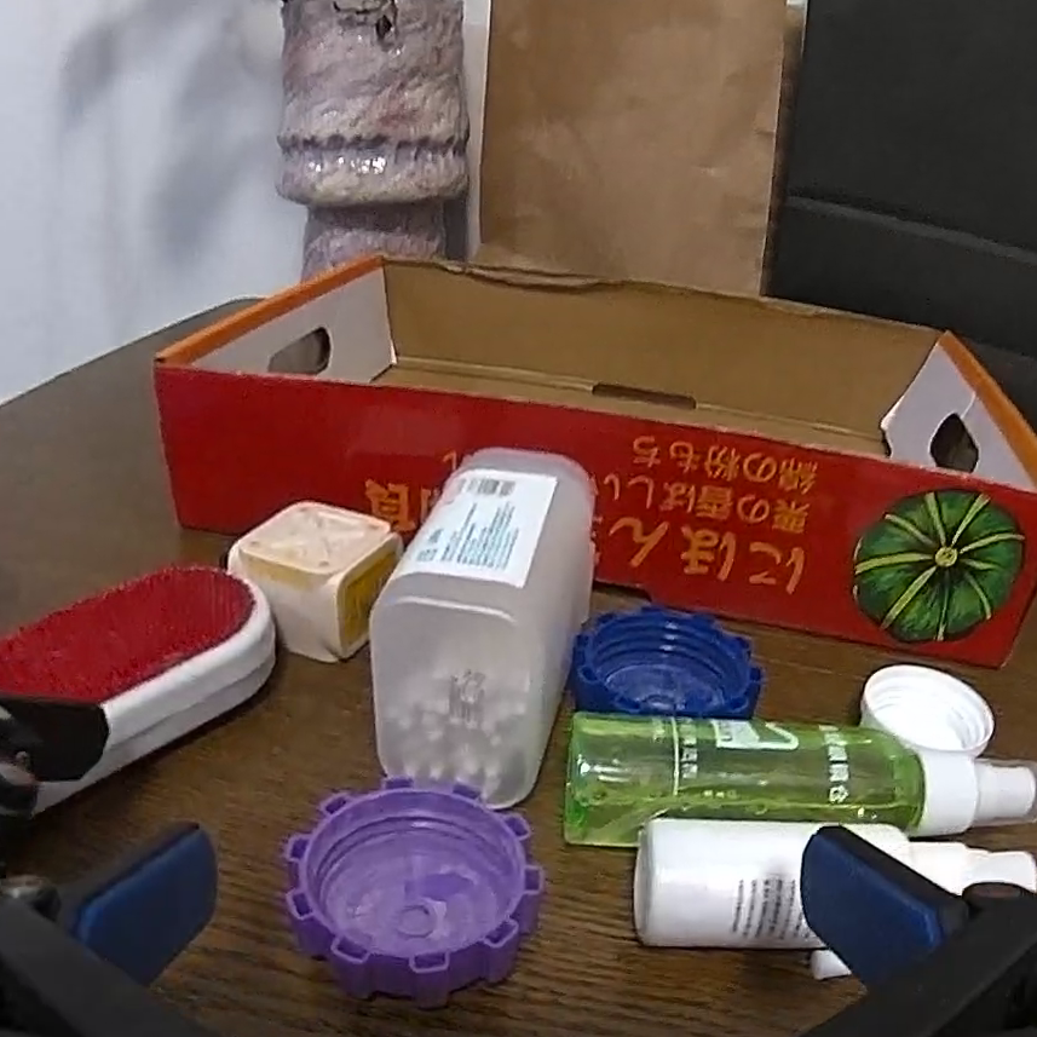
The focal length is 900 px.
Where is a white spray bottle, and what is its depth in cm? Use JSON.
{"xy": [735, 885], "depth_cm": 17.8}
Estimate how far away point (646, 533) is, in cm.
29.6
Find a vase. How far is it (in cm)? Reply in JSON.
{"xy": [378, 108], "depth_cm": 49.8}
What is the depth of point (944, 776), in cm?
20.6
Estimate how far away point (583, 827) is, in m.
0.208
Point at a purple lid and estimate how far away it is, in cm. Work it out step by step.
Position in the image: (416, 891)
Edge pixels: (288, 878), (539, 905)
Apparent size = sqrt((539 - 288)^2 + (905 - 878)^2) = 252 px
Actual size ≈ 5.2 cm
Distance from the camera = focal length * actual size / apparent size = 900 * 5.2 / 252 = 18.6 cm
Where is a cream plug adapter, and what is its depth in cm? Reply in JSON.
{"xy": [317, 574], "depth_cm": 26.2}
